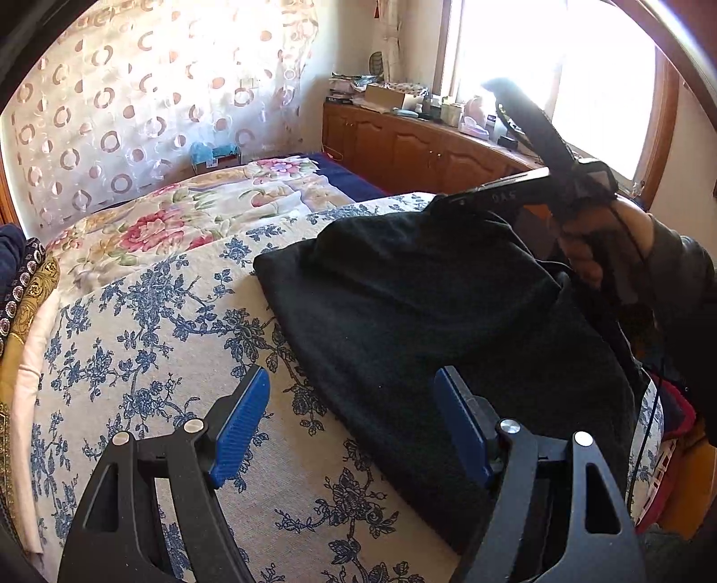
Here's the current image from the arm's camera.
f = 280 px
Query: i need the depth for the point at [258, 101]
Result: 53.8 inches
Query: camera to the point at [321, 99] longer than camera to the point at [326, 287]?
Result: yes
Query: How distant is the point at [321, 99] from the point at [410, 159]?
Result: 36.3 inches
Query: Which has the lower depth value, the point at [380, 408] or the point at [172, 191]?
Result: the point at [380, 408]
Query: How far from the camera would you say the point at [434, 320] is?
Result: 7.3 inches
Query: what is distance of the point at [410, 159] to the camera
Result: 51.3 inches
